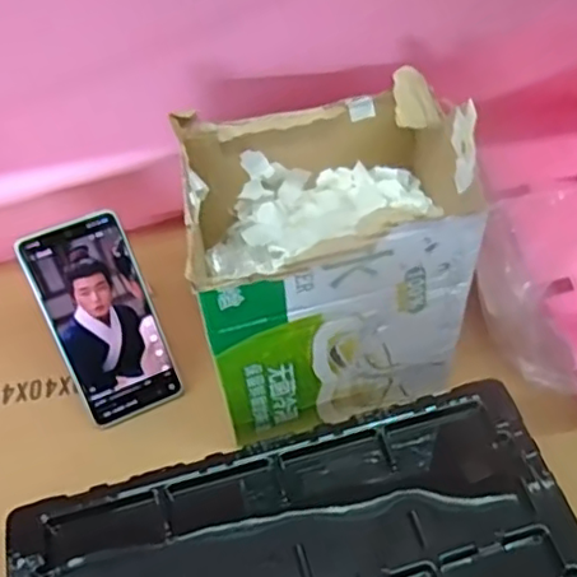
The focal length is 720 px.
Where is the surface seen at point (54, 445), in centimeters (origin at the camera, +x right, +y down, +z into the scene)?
(-19.6, 13.2, 61.3)

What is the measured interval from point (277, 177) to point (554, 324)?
247 millimetres

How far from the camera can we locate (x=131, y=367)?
60.4 cm

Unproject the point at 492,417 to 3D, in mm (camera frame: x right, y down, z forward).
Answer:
(156, 98, 538)

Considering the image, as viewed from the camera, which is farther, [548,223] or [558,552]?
[548,223]

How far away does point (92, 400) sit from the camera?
598 millimetres

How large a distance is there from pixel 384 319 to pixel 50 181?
0.33 meters

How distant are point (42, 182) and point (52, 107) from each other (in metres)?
0.08

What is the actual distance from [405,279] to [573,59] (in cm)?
38.1

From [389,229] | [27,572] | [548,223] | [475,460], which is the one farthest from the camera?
[548,223]

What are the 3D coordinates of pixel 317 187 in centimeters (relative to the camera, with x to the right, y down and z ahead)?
(2.3, -7.7, 56.1)

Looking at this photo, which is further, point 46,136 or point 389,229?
point 46,136

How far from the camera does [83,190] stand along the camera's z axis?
65.5cm

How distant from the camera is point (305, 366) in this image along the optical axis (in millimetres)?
518

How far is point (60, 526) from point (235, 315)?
0.653ft

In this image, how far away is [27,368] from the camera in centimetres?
66.1

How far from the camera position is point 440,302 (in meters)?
0.50

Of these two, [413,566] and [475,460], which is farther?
[475,460]

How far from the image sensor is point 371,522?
0.49m

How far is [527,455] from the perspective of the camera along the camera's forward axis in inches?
20.30

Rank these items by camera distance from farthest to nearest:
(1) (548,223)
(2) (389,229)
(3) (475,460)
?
(1) (548,223), (3) (475,460), (2) (389,229)

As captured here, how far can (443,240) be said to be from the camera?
0.45m

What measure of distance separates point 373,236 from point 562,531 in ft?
0.81
